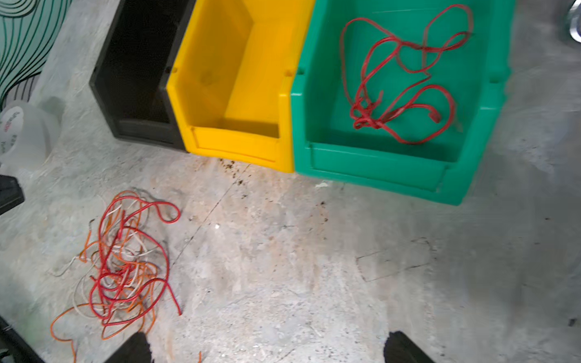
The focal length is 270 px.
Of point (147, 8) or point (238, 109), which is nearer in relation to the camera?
point (238, 109)

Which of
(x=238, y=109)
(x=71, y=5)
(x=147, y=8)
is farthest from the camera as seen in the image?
(x=71, y=5)

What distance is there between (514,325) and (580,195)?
92 millimetres

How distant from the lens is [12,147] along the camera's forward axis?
0.37 m

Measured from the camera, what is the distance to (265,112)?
0.963 ft

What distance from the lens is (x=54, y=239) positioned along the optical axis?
35.6 cm

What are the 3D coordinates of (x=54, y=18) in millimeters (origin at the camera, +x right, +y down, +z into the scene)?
(-490, -315, 534)

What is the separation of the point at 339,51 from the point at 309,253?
17.0 centimetres

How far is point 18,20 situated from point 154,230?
0.53 metres

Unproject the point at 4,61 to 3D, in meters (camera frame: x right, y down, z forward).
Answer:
(-0.540, -0.212, 0.475)

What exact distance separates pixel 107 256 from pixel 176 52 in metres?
0.24

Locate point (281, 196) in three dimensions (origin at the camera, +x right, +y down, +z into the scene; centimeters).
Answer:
(-1.0, 1.4, 26.6)

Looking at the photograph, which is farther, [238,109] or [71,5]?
[71,5]

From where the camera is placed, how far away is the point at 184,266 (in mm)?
280

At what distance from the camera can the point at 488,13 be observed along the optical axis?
0.18m

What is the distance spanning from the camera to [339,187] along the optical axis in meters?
0.25

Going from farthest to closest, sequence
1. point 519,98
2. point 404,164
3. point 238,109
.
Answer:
point 238,109 → point 519,98 → point 404,164

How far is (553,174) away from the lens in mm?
208

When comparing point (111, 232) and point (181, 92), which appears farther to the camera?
point (111, 232)

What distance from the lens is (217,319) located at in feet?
0.83

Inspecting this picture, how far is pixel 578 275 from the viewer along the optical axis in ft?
0.62

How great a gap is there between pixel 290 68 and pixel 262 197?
0.385 ft

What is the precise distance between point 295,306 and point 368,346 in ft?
0.20
